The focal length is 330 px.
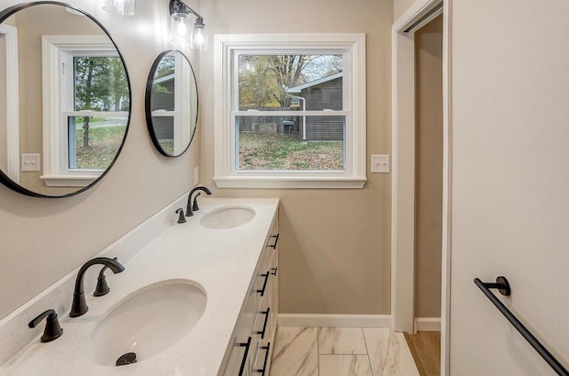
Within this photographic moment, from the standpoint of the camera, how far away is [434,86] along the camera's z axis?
2262 millimetres

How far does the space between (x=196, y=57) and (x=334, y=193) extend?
137 cm

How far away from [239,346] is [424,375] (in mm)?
1504

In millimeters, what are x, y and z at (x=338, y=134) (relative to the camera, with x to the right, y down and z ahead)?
(399, -398, 2482)

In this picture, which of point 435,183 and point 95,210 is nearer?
point 95,210

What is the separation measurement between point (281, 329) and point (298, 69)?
6.29ft

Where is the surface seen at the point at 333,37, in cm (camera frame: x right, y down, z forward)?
(34, -105, 232)

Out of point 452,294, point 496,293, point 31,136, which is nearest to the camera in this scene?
point 31,136

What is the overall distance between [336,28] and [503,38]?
1493 mm

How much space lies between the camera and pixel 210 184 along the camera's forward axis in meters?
2.46

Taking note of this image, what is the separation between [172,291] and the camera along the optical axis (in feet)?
3.83

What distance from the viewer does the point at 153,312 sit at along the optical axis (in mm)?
1136

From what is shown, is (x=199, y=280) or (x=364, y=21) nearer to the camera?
(x=199, y=280)

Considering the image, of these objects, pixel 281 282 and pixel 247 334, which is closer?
pixel 247 334

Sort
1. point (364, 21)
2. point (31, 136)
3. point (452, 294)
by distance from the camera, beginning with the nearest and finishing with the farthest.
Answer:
point (31, 136) < point (452, 294) < point (364, 21)

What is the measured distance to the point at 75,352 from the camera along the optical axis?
82 centimetres

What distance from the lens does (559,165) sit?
2.66 ft

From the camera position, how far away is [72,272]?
1.07 meters

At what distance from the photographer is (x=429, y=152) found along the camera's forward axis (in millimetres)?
2316

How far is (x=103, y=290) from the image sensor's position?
1090 millimetres

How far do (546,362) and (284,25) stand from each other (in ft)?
7.47

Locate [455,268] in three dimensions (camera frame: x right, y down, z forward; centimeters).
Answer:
(70, 33, 137)

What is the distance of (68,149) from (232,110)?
1533 millimetres
